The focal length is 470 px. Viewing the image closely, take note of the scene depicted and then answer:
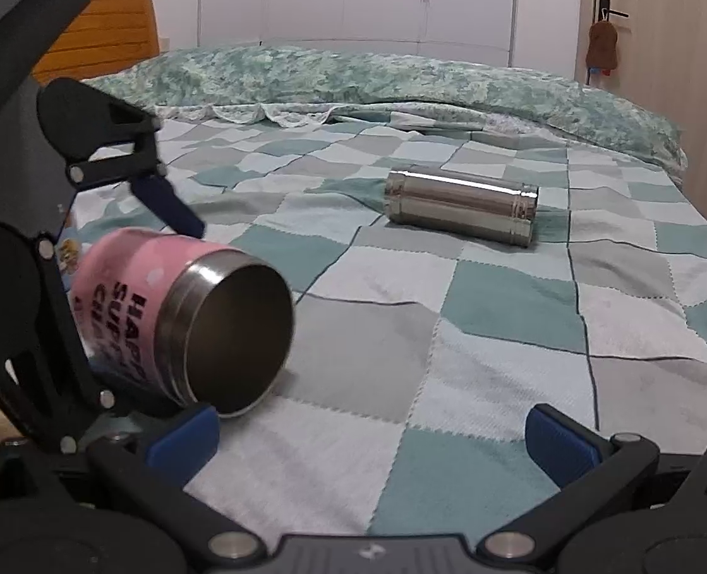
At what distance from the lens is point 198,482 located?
0.170 meters

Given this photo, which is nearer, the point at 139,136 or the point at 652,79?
the point at 139,136

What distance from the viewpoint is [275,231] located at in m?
0.430

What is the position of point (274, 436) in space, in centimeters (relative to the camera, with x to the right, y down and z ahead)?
(-3.6, 6.7, 20.3)

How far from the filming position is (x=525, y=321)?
0.299 metres

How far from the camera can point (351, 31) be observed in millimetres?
2070

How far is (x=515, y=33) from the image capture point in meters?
1.811

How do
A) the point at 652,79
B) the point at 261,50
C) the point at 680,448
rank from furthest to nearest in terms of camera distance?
1. the point at 652,79
2. the point at 261,50
3. the point at 680,448

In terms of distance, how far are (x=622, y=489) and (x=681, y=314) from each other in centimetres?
31.6

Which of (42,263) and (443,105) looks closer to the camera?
(42,263)

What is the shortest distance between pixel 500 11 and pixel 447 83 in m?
1.232

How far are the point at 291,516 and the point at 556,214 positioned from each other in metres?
0.431

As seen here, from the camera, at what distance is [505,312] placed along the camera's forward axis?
30.8 centimetres

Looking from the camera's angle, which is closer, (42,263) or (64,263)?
(42,263)

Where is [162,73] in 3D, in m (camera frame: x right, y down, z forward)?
(-0.594, -0.658, 1.256)

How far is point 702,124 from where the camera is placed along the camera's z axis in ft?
5.387

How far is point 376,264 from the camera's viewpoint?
373 millimetres

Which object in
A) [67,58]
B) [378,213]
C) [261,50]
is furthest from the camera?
[67,58]

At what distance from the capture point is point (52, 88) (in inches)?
5.86

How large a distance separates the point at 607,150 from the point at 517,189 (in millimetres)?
602

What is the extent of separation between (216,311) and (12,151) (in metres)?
0.107

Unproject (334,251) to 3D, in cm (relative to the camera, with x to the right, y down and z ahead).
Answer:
(-1.6, -3.0, 39.3)

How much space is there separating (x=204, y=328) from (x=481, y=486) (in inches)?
5.19
